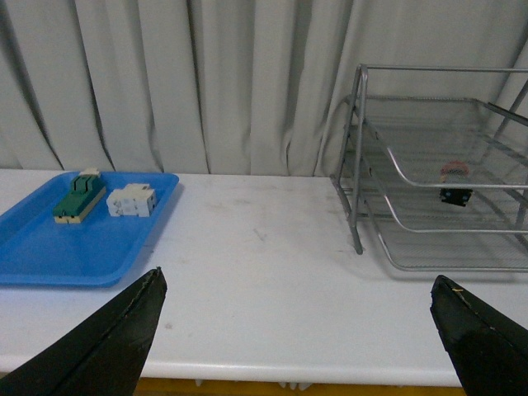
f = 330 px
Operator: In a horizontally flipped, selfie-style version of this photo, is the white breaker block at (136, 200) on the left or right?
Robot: right
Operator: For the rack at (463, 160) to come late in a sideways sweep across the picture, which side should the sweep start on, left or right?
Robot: left
